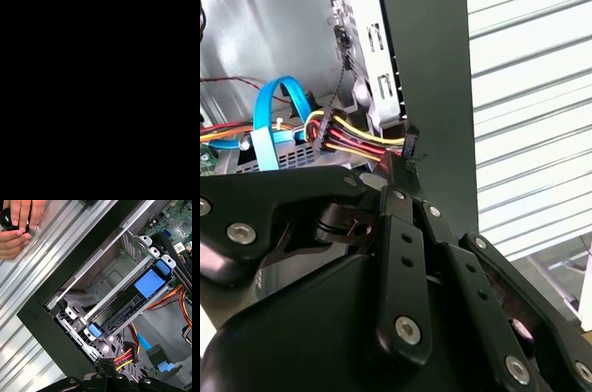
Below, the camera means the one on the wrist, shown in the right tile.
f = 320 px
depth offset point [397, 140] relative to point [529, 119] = -0.251m
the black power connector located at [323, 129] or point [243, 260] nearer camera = point [243, 260]
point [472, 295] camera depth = 0.083m
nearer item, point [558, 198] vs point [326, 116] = point [326, 116]
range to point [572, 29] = 0.358m
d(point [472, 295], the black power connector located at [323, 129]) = 0.120m
